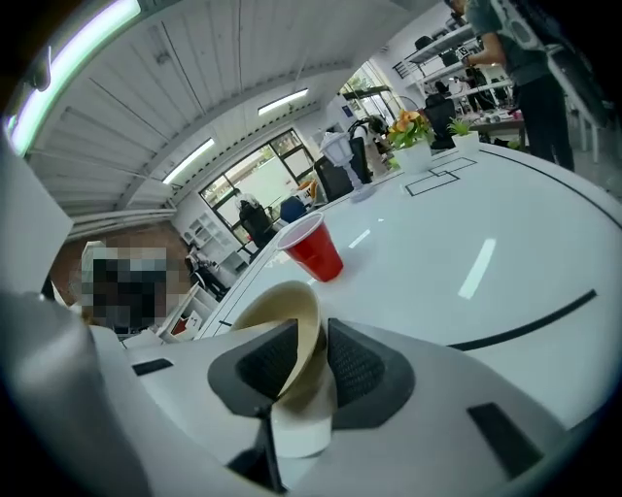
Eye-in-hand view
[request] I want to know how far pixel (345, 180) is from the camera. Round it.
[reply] That's 41in.
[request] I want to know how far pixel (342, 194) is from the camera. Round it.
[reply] That's 44in.
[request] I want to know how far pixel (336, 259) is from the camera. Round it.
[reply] That's 7in.
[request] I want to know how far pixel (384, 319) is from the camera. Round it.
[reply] That's 4in.
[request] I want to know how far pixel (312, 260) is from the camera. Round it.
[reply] That's 7in.
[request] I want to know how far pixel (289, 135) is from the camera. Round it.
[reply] That's 142in.
